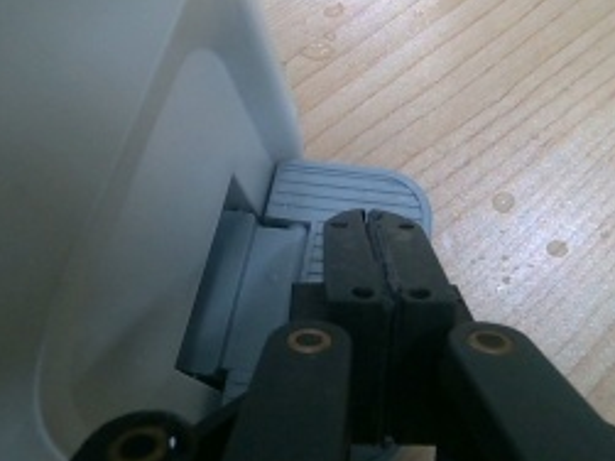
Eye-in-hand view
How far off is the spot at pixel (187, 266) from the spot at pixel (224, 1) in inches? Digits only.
1.8
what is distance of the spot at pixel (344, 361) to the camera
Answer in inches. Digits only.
2.5
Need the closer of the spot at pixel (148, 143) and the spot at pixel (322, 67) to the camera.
spot at pixel (148, 143)
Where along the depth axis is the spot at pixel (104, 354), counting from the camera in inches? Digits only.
3.1
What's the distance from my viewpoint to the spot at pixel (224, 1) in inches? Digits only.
3.5
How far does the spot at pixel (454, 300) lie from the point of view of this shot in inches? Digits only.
2.9
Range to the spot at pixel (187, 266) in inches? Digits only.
3.5
